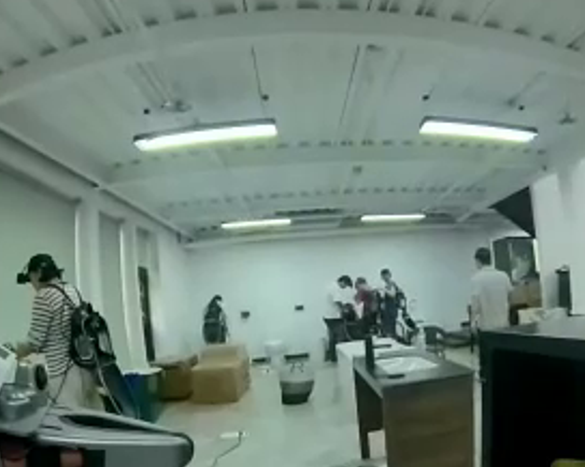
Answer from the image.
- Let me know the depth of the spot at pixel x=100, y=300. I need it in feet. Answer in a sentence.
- It's roughly 11.8 feet from the lens.
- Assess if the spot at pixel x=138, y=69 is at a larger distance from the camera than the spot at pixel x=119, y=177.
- No.
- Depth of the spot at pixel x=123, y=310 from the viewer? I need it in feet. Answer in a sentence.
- The camera is 14.2 feet from the spot at pixel x=123, y=310.
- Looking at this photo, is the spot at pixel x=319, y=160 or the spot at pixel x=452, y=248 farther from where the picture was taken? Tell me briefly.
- Looks like the spot at pixel x=452, y=248.
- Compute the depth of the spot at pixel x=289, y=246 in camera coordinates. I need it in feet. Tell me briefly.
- 16.8 feet.
